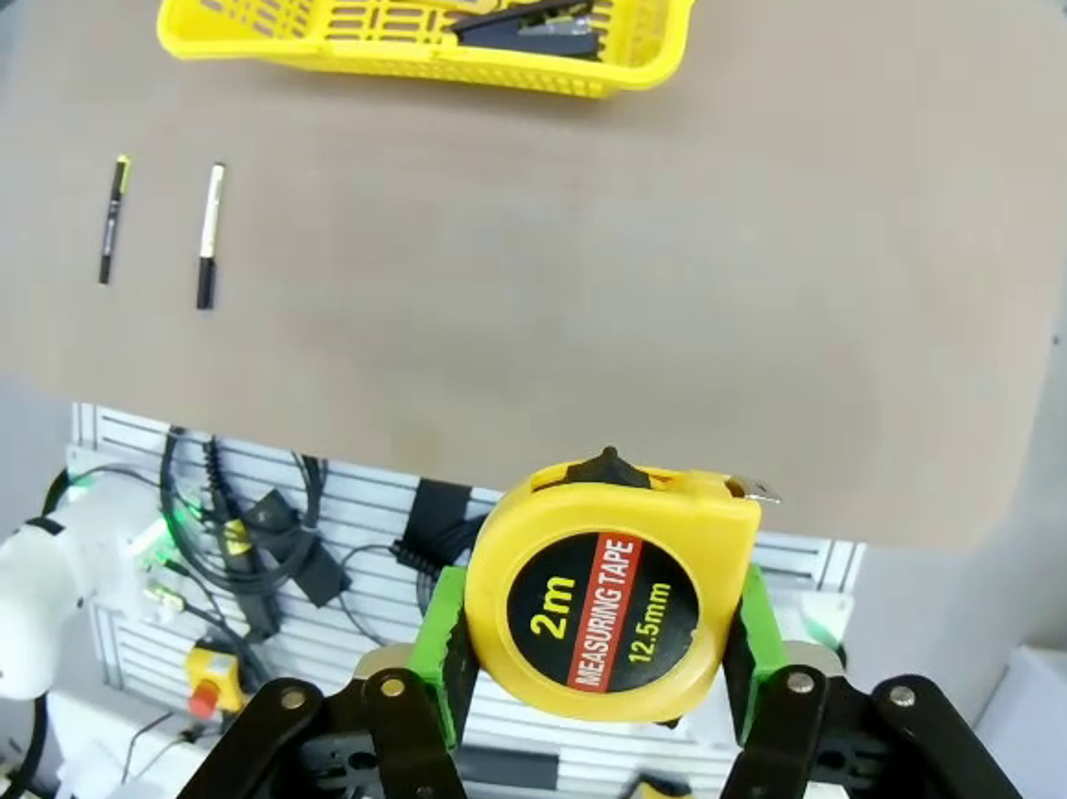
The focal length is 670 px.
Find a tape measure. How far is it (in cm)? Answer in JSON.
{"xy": [605, 595], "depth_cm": 12.1}
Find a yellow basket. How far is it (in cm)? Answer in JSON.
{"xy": [426, 52], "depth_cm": 34.3}
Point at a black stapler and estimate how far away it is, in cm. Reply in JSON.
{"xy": [526, 19], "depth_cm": 48.4}
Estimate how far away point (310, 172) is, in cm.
53.4
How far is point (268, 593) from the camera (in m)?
0.725
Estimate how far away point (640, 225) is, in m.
0.545
